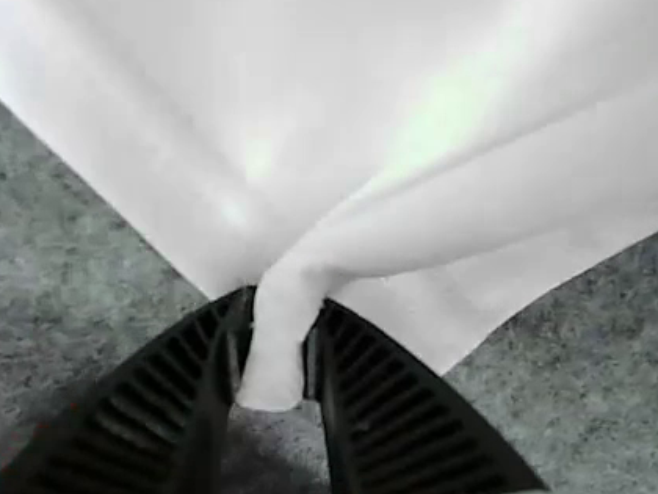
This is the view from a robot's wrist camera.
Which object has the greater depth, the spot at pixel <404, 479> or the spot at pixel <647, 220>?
the spot at pixel <647, 220>

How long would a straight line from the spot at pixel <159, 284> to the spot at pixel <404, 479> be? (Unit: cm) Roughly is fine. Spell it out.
seven centimetres

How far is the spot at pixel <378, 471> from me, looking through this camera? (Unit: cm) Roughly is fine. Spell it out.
nine centimetres

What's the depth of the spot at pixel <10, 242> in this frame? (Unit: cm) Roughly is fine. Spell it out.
thirteen centimetres

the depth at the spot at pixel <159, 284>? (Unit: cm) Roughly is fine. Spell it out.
fourteen centimetres

